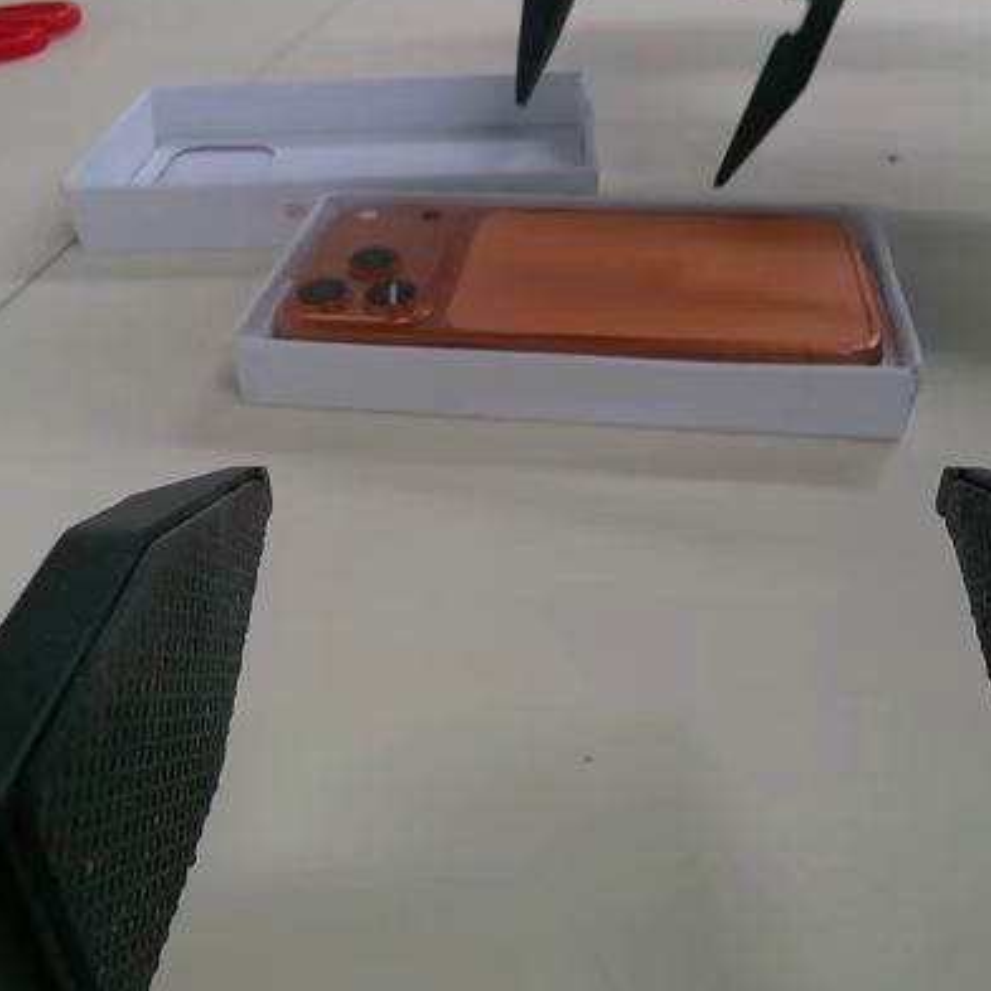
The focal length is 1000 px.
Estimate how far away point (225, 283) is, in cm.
31.9
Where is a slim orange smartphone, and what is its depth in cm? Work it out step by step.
Position in the image: (646, 283)
Edges: (301, 266), (873, 293)
Apparent size = sqrt((873 - 301)**2 + (293 - 266)**2) = 573 px
Actual size ~ 15.6 cm
Distance from the camera = focal length * actual size / apparent size = 1000 * 15.6 / 573 = 27.2 cm
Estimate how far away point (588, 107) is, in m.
0.381
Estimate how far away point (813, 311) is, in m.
0.256
